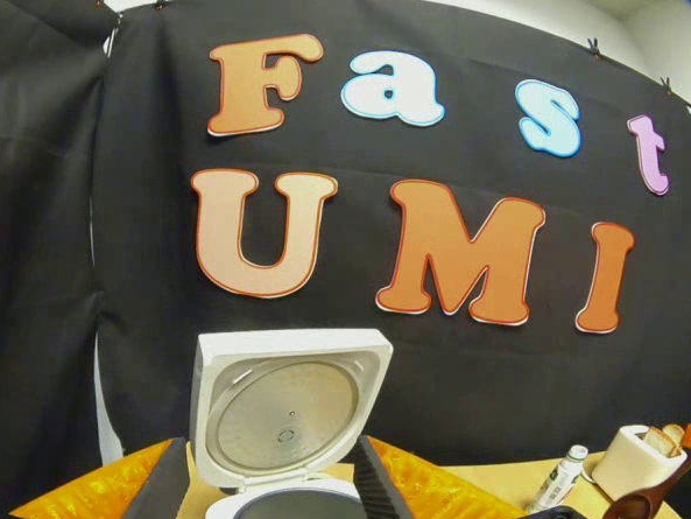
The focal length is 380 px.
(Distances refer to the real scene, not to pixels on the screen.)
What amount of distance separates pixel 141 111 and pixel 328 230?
1.869 feet

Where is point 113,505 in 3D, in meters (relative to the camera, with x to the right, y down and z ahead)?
(-0.064, 0.081, 0.069)

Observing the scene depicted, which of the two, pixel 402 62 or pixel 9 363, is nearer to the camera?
pixel 9 363

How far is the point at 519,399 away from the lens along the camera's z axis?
2.395 ft

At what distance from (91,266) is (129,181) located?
0.25m

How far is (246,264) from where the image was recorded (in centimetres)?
77.3

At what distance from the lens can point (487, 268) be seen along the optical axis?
2.394ft

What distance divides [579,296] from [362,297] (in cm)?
50.0

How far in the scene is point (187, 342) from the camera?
0.80 m

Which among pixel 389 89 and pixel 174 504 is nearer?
pixel 174 504

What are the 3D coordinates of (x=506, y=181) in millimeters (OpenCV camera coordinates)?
(343, -188, 720)

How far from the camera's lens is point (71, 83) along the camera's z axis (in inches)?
23.35

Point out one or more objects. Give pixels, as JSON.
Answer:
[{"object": "spoon", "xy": [640, 510]}]

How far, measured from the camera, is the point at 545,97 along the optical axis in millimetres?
684

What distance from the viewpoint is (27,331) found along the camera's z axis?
50.7cm

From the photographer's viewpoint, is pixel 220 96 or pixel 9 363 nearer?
pixel 9 363

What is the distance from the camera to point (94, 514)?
6.2cm

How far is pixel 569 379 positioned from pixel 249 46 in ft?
3.81
